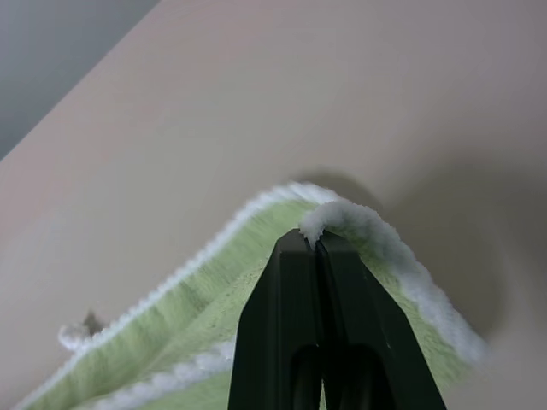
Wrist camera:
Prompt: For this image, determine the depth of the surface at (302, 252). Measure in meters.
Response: I'd estimate 0.077 meters.

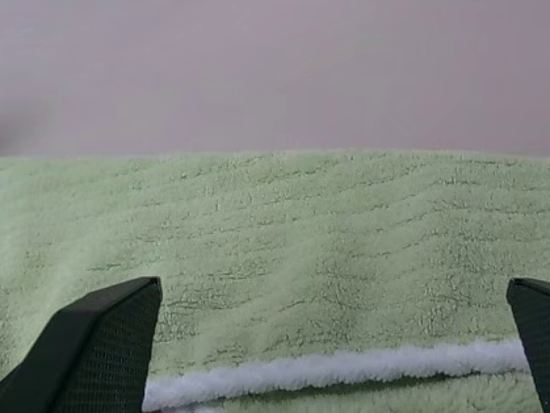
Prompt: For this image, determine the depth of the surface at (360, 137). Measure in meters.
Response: I'd estimate 0.230 meters.

